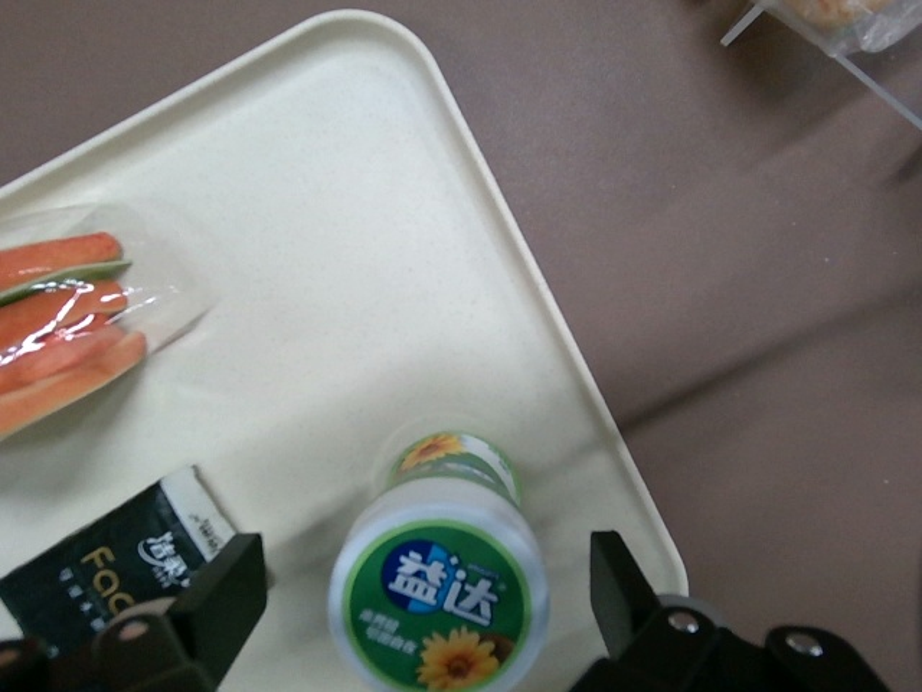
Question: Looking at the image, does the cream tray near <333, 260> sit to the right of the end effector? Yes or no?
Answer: No

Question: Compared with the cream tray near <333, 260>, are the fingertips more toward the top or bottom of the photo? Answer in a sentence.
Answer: The fingertips are closer to the bottom edge than the cream tray near <333, 260>.

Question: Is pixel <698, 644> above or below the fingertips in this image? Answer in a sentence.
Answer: In the image, pixel <698, 644> is below the fingertips.

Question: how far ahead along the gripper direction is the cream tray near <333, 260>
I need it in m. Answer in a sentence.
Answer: Projected onto the approach axis, the distance from the fingertips to the cream tray near <333, 260> comes to 0.065 meters.

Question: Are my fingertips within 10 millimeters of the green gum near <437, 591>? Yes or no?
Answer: No

